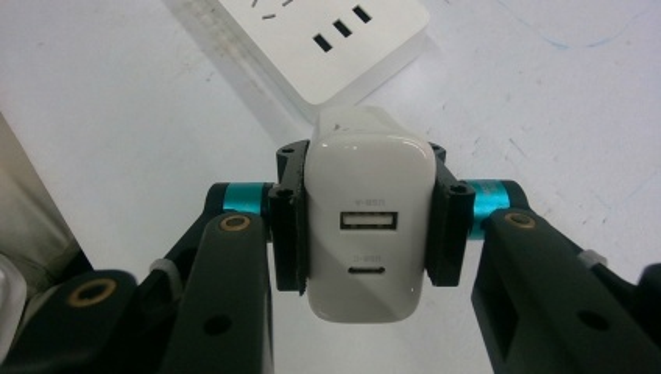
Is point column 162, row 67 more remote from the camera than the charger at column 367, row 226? Yes.
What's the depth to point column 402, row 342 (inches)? Its depth is about 7.0 inches.
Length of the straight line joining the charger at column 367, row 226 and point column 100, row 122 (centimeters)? Close to 20.9 centimeters.
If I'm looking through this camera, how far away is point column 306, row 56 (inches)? Approximately 7.3 inches.
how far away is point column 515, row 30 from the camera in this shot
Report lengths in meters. Maybe 0.213 meters.
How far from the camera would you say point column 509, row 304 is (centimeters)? Maybe 7.0 centimeters.
